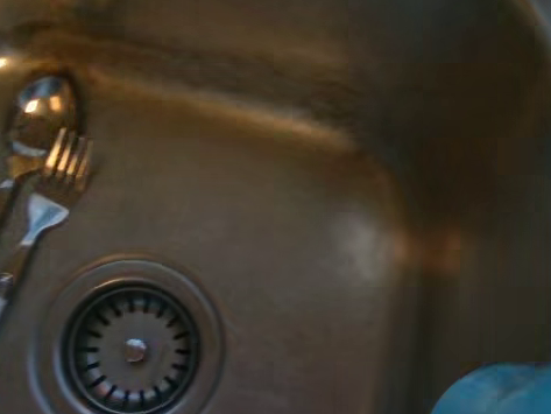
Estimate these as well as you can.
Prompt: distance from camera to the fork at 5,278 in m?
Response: Around 0.442 m.

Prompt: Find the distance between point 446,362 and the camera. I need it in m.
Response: Roughly 0.393 m.

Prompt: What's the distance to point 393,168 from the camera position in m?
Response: Roughly 0.461 m.

